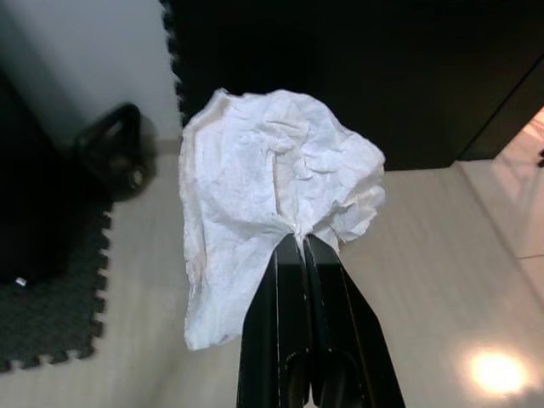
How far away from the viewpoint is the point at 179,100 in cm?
88.3

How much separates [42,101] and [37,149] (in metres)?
0.135

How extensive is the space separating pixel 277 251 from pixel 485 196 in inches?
45.71

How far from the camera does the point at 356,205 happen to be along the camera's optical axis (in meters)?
0.132

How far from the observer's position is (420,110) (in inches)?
34.59

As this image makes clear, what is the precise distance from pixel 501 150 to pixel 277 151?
4.065 feet

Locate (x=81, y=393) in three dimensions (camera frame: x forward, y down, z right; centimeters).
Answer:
(71.4, 40.1, -38.9)

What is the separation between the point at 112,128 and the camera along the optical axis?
0.824 m

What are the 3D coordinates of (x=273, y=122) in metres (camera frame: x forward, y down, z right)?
(0.140, -0.031, 0.001)

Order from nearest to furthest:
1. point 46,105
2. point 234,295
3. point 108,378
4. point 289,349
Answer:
point 289,349 → point 234,295 → point 108,378 → point 46,105

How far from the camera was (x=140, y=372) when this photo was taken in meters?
0.748

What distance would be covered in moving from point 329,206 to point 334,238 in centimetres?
2.1

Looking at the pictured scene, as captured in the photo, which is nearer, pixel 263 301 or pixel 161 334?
pixel 263 301

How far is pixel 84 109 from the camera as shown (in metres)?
0.902

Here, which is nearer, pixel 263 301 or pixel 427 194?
pixel 263 301

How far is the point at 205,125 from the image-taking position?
0.533 feet

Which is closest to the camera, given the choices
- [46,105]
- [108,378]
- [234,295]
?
[234,295]

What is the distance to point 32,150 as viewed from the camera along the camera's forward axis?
809 mm

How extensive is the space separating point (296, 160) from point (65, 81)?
913 millimetres

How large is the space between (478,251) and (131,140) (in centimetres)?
97.5

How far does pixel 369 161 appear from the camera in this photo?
13.4 centimetres

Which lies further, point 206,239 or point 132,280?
point 132,280

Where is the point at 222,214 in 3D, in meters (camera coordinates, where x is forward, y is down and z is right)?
(0.133, 0.006, -0.018)
